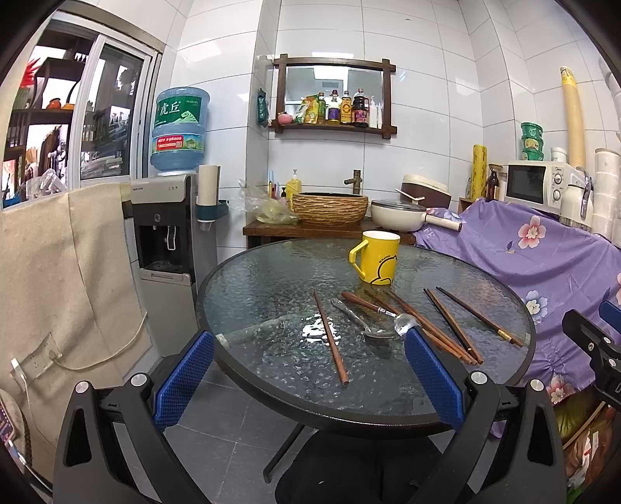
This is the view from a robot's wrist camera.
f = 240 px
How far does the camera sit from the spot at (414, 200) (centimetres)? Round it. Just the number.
108
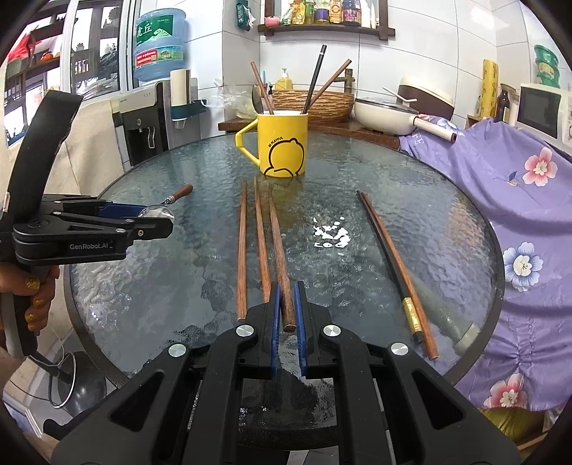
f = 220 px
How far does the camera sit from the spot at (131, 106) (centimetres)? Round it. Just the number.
73
